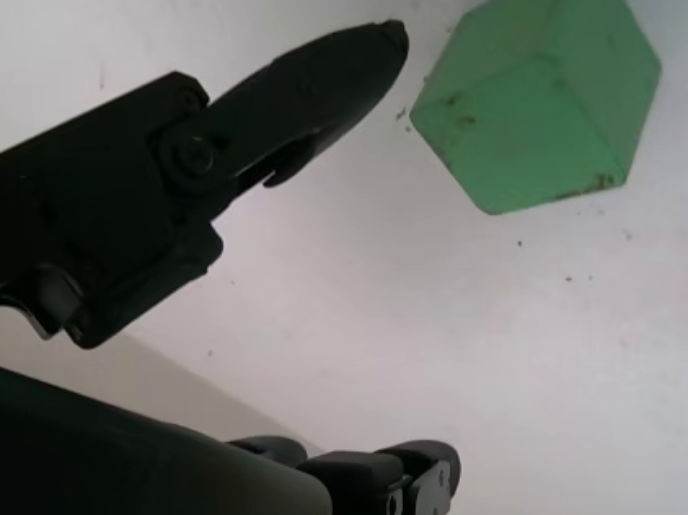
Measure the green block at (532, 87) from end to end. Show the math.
Actual size ≈ 6.7 cm
Opposite edges: (487, 4), (590, 191)
Size in pixels = sqrt((590 - 487)^2 + (191 - 4)^2) = 213 px
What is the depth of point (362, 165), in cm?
30.2
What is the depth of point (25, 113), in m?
0.417
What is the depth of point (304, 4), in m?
0.241
